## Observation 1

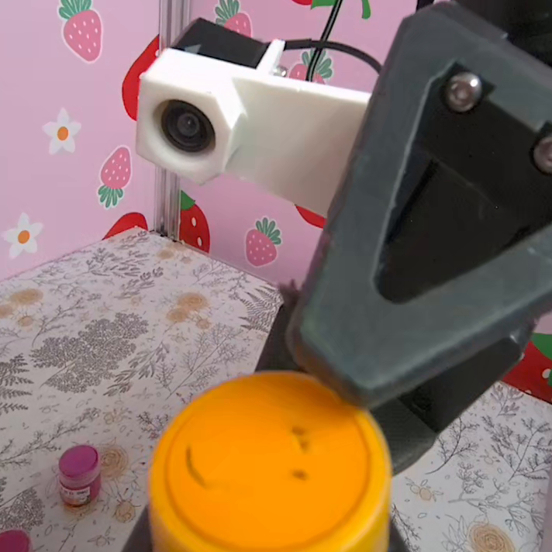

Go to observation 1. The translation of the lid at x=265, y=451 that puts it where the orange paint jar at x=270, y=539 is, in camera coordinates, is 0.1 cm right, 0.5 cm down and 1.0 cm back.
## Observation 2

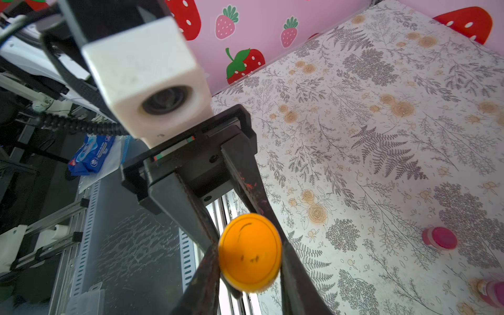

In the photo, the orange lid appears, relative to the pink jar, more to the left.
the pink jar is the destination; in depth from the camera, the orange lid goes farther
